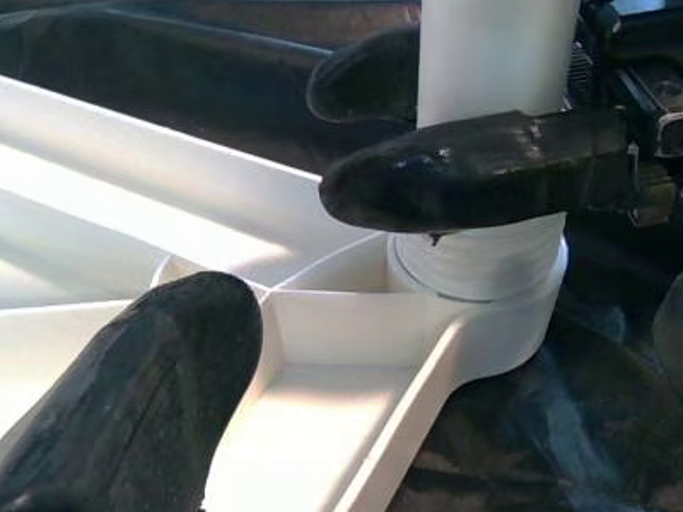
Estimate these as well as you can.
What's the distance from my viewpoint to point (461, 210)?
15.6 centimetres
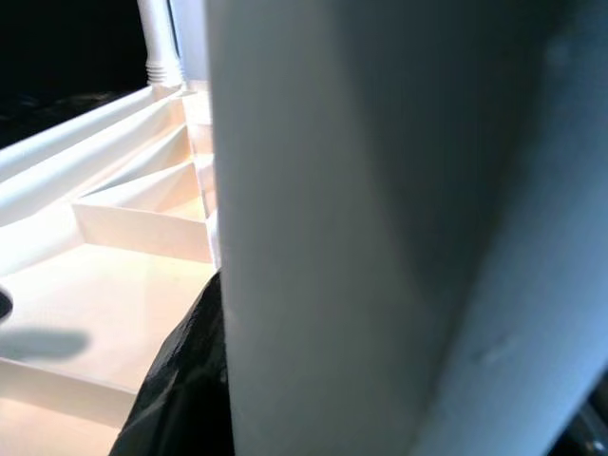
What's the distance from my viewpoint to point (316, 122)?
5.4 centimetres
